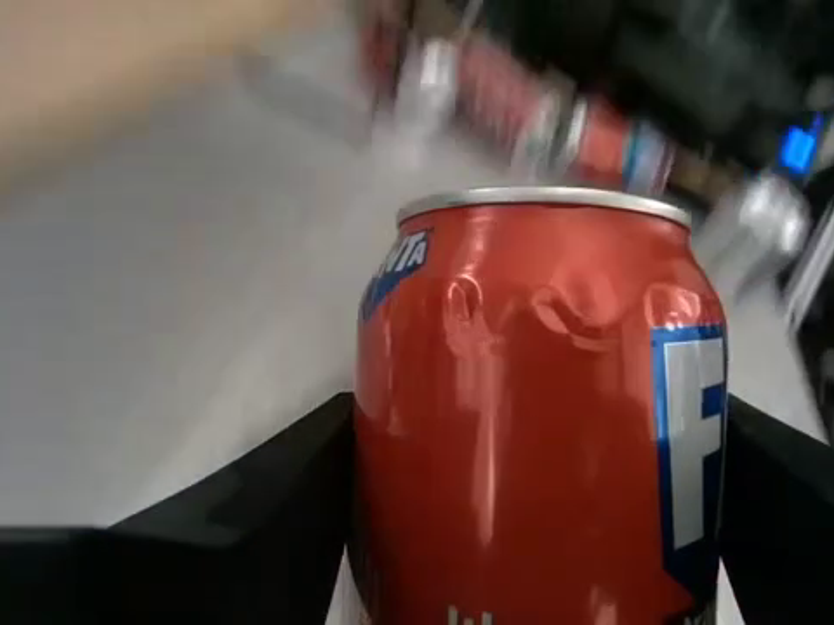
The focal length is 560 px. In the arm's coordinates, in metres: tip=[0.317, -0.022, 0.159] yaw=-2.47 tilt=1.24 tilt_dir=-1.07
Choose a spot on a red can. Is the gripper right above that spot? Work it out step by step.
Red can: at (534, 408)
Where the gripper would land: (512, 416)
Error right in the image: about -0.014 m (measured in the arm's xy plane; from this camera angle, the point appears right of the landing spot)
Error up in the image: about -0.022 m
Image right, in the arm's axes = (cos(yaw), sin(yaw)) = (cos(-2.47), sin(-2.47)) = (-0.783, -0.622)
Image up, in the arm's axes = (-sin(yaw), cos(yaw)) = (0.622, -0.783)
Move = error right * image right + error up * image up = -0.014 * (-0.783, -0.622) + (-0.022) * (0.622, -0.783) = (-0.003, 0.026) m
Goal = tip + move = (0.317, -0.022) + (-0.003, 0.026) = (0.314, 0.004) m
Distance to move = sqrt((-0.003)^2 + 0.026^2) = 0.026 m
Lined up (within 0.02 m)? 0.026 >= 0.02, so no
